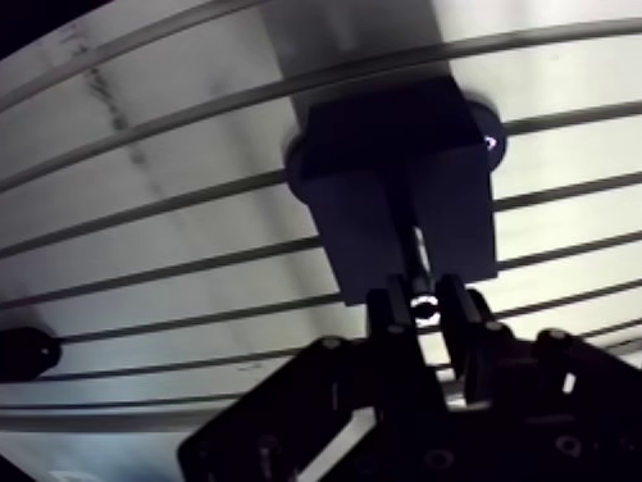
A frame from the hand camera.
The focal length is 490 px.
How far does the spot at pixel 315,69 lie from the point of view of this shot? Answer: approx. 9.2 inches
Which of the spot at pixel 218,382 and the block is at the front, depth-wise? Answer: the block
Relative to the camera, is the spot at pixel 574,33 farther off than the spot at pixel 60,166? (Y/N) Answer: N
